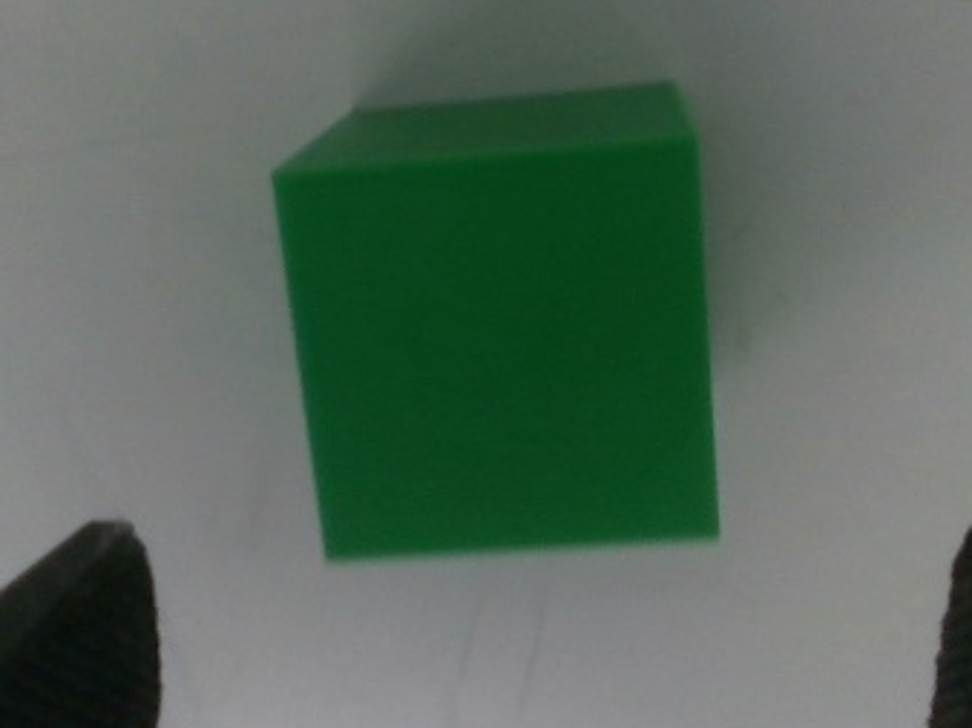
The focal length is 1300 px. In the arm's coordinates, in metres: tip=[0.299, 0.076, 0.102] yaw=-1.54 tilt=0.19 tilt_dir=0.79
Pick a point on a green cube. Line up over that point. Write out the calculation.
Green cube: at (493, 217)
Going straight down, the gripper lands at: (573, 487)
Gap right in the image ≈ -0.009 m
Gap up in the image ≈ 0.032 m
Image right, in the arm's axes = (cos(yaw), sin(yaw)) = (cos(-1.54), sin(-1.54)) = (0.031, -1.000)
Image up, in the arm's axes = (-sin(yaw), cos(yaw)) = (1.000, 0.031)
Move = gap right × image right + gap up × image up = -0.009 × (0.031, -1.000) + 0.032 × (1.000, 0.031) = (0.032, 0.010) m
New position = tip + move = (0.299, 0.076) + (0.032, 0.010) = (0.331, 0.086) m
Length of the move = √(0.032² + 0.010²) = 0.034 m
Lined up before moving (within 0.02 m)? 0.034 ≥ 0.02, so no
